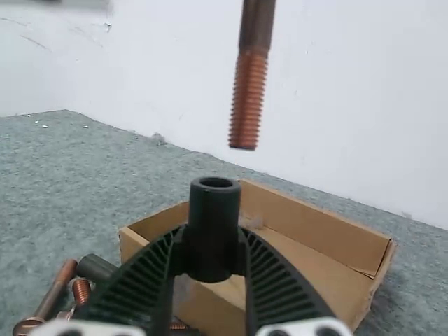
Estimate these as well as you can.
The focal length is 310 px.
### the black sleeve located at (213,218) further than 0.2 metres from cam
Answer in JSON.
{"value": false}

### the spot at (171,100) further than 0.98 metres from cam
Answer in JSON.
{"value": false}

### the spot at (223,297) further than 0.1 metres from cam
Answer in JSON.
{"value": true}

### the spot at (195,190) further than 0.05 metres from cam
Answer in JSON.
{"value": true}

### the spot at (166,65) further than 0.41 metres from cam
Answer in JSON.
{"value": true}

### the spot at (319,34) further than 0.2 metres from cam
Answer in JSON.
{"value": true}

